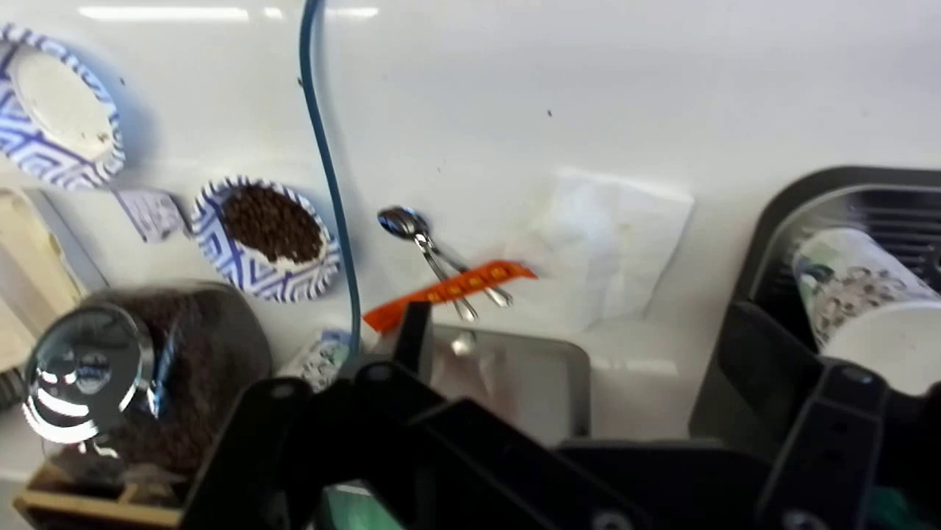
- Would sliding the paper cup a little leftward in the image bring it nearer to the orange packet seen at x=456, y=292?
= yes
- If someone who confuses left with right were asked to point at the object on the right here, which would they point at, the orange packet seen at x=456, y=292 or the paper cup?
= the orange packet
